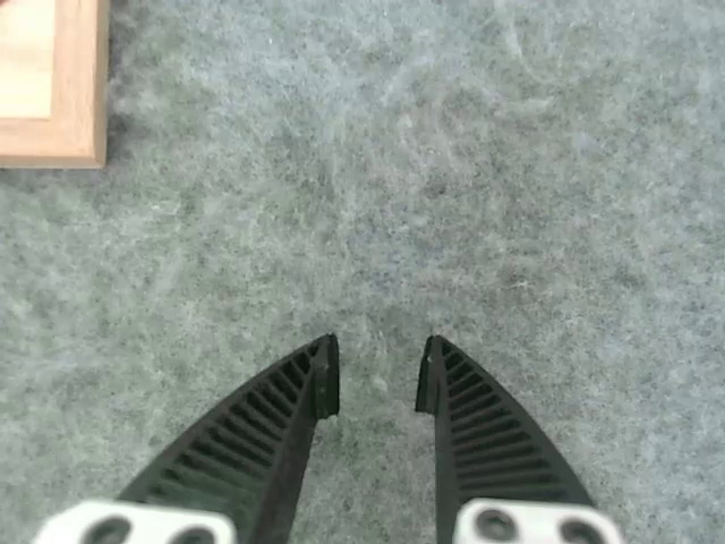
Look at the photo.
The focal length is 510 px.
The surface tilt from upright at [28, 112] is 78°.
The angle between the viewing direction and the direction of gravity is 11°.
